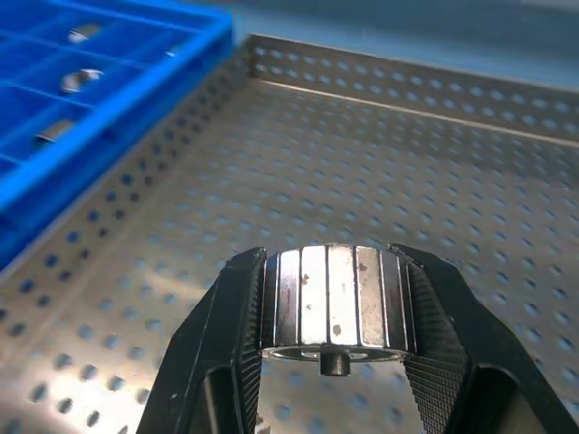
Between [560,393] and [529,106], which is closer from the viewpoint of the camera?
[560,393]

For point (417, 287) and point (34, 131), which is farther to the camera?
point (34, 131)

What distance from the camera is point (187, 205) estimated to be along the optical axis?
252 millimetres

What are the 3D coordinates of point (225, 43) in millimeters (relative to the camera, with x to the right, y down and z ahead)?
(-51, -152, 316)

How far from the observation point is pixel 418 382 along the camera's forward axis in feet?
0.26

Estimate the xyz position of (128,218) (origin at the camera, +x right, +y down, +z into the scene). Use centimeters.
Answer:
(-10.5, 0.2, 24.1)

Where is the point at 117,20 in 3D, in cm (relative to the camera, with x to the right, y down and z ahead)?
(-15.6, -18.3, 33.3)

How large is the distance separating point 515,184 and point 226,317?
0.28 m

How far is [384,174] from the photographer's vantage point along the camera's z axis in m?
0.28

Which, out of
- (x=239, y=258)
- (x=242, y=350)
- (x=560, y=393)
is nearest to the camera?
(x=242, y=350)

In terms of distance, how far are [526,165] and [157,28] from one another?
1.116ft

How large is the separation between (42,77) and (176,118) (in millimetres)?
124

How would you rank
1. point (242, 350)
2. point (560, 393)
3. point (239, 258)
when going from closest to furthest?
point (242, 350) < point (239, 258) < point (560, 393)

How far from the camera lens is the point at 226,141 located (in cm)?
29.6

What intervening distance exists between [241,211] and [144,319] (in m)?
0.09

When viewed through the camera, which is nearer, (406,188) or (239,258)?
(239,258)

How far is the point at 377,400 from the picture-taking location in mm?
172

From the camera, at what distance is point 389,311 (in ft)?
0.25

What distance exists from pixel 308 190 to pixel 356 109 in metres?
0.11

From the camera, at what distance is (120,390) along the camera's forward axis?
0.17 meters

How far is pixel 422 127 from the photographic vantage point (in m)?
0.31

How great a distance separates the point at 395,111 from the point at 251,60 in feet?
0.48

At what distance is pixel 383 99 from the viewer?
32.8cm
